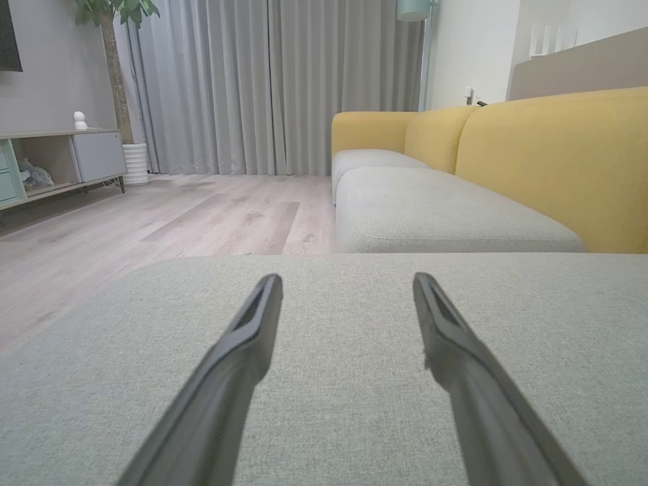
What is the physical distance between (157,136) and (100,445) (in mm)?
4001

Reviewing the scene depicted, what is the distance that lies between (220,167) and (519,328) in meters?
3.80

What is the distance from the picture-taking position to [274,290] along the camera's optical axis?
96 millimetres

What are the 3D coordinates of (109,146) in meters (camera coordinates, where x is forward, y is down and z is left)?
(2.563, -0.725, 1.607)

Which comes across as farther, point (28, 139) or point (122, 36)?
point (122, 36)

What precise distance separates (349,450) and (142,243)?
1.72m

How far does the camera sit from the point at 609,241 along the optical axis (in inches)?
27.56

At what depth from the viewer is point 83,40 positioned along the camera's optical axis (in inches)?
107.46

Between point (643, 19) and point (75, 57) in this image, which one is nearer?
point (643, 19)

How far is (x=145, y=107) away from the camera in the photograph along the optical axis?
3.55 meters

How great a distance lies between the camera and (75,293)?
3.845 ft

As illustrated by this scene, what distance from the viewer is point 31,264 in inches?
55.51

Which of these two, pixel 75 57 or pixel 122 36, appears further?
pixel 122 36

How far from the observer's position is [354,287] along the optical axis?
38.0cm

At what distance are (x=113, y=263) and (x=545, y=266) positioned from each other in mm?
1544

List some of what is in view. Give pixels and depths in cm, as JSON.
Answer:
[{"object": "rounded mustard-yellow upholstered backrest", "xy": [609, 163], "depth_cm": 71.2}]

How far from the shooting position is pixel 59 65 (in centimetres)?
249.3

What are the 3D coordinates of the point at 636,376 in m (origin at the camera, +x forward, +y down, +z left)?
(0.232, 0.106, -0.247)
